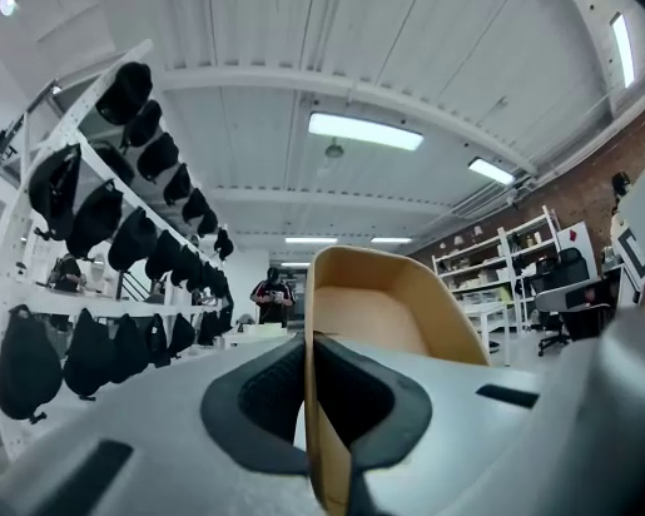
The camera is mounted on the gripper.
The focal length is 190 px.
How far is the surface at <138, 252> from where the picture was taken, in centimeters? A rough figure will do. 51 centimeters.
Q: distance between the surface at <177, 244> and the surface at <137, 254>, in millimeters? 275 millimeters.
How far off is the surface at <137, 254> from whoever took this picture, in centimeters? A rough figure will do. 51 centimeters.
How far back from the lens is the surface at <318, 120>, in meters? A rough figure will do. 1.38 meters.
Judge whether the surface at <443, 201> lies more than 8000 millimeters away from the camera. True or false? False.
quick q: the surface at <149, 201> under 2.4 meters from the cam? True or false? True.
